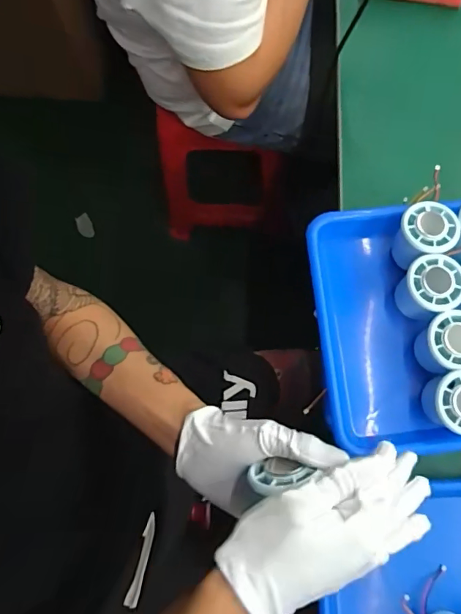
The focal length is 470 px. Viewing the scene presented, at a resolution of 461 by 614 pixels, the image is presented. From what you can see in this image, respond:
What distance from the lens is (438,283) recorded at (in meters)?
0.427

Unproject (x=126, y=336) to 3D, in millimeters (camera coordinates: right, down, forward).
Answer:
(-91, 27, 434)

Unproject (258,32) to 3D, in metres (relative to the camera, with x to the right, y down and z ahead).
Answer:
(0.041, -0.356, 0.609)

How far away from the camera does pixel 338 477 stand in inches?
11.36

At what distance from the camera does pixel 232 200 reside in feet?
4.027

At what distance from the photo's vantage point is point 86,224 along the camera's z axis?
1441 mm

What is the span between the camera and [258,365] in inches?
26.04

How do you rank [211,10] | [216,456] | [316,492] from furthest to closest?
[211,10] → [216,456] → [316,492]

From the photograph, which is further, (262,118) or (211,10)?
(262,118)

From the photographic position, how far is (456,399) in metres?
0.397

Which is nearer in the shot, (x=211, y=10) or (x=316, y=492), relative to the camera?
(x=316, y=492)

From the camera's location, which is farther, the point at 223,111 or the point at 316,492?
the point at 223,111

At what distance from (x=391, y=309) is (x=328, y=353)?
8.1cm

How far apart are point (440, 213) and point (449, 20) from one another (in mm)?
439

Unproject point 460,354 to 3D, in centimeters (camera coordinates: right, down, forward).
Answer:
(21.3, 4.4, 40.8)

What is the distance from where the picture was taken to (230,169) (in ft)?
3.734

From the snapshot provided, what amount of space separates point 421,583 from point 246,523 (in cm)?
30.5

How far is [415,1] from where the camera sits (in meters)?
0.668

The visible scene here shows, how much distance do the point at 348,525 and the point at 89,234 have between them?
1.302m

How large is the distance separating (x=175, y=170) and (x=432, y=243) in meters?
0.874

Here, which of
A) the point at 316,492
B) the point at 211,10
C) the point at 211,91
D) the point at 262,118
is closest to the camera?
the point at 316,492

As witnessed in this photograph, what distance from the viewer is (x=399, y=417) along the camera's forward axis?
0.454m

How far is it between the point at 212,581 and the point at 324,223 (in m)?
0.346
